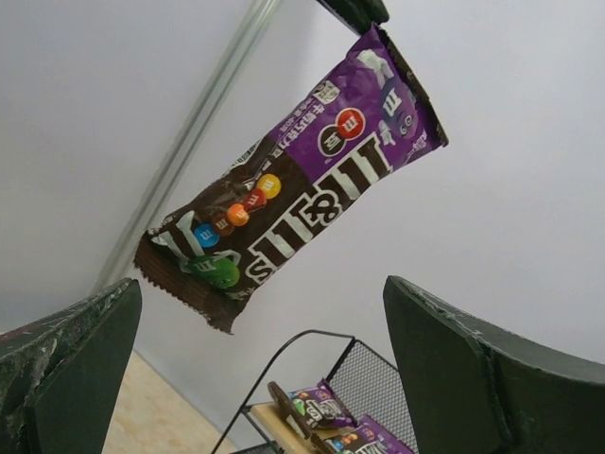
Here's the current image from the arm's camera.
distance from camera to the surface at (212, 435)?
Options: 40 inches | 71 inches | 13 inches | 23 inches
23 inches
How far is the surface at (119, 173) from where the picture was taken?
Options: 14 inches | 25 inches | 44 inches
25 inches
Hey, which is nearer the camera, the surface at (573, 314) or the surface at (418, 363)?
Options: the surface at (573, 314) | the surface at (418, 363)
the surface at (418, 363)
